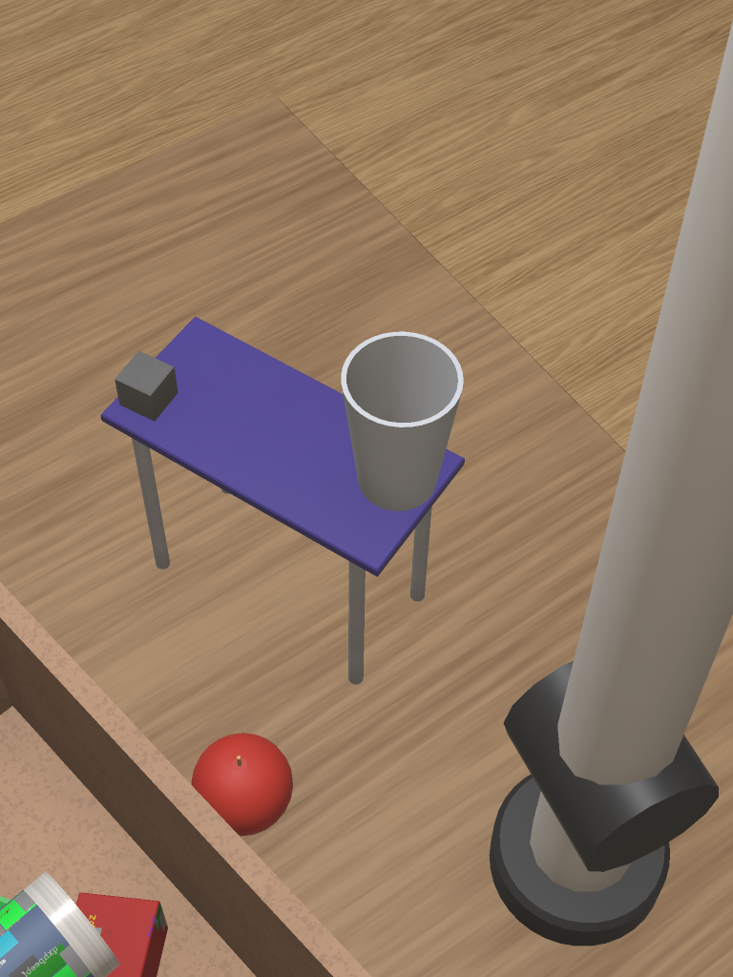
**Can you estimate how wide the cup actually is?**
6.3 cm

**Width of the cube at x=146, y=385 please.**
3.7 cm

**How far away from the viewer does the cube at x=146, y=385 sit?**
93.8 cm

